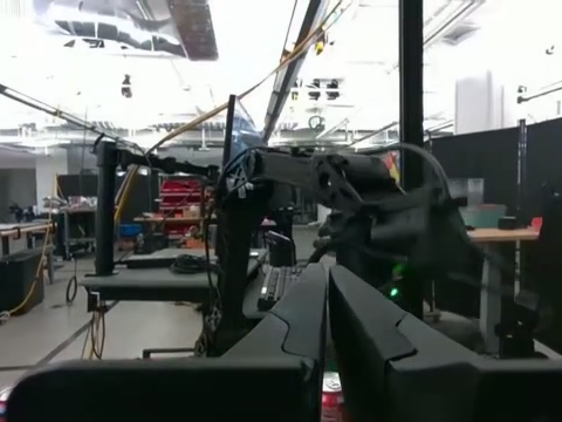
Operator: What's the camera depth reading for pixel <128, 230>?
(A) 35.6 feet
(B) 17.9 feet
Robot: (B)
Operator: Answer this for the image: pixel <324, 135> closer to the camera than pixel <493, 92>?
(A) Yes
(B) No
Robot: (B)
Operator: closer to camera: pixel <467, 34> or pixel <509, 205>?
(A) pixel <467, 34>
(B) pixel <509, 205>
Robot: (B)
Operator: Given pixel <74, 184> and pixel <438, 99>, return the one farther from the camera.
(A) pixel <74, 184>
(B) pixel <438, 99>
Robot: (A)
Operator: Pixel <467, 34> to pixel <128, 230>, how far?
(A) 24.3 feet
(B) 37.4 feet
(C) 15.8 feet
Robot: (C)
